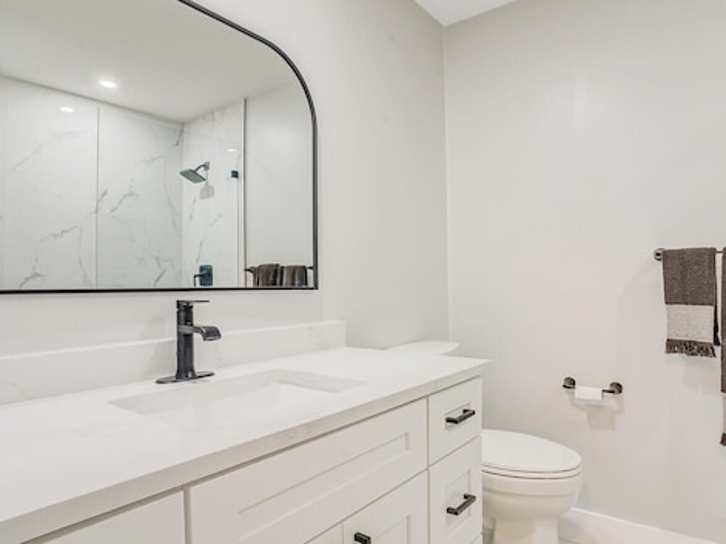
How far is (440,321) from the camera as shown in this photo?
2308mm

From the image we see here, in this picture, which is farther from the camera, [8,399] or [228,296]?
[228,296]

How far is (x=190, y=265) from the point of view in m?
1.27

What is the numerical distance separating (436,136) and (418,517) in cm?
176

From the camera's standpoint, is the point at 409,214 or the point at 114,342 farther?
the point at 409,214

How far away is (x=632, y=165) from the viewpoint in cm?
188

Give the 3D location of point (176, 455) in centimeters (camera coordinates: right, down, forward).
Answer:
(-24, 24, 64)

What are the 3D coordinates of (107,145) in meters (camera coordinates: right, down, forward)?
(-0.58, -0.29, 1.13)

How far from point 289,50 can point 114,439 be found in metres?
1.28

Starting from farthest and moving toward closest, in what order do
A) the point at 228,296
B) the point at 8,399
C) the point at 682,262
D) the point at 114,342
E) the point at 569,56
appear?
1. the point at 569,56
2. the point at 682,262
3. the point at 228,296
4. the point at 114,342
5. the point at 8,399

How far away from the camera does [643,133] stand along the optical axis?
1.86 m

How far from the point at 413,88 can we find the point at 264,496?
1.88 metres

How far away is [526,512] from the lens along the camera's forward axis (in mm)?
1511

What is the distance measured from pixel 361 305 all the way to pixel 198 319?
68 centimetres

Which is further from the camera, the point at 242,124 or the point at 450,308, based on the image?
the point at 450,308

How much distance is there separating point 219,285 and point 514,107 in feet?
5.16

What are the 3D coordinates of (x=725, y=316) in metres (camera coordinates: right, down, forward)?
(1.24, 0.15, 1.60)

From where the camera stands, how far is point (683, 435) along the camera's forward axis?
1759 millimetres

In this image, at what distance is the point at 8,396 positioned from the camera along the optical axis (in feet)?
3.10

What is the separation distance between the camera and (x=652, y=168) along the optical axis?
72.3 inches

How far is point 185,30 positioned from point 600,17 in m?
1.63

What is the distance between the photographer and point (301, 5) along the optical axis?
1613 millimetres

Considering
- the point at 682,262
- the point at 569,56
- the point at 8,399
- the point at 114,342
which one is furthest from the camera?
the point at 569,56
